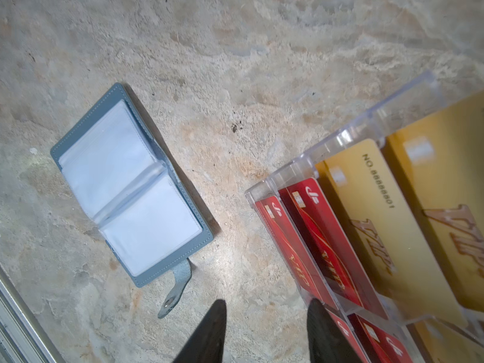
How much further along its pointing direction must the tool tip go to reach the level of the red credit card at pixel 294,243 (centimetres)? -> Approximately 5.5 cm
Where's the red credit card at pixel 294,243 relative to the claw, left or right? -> Right
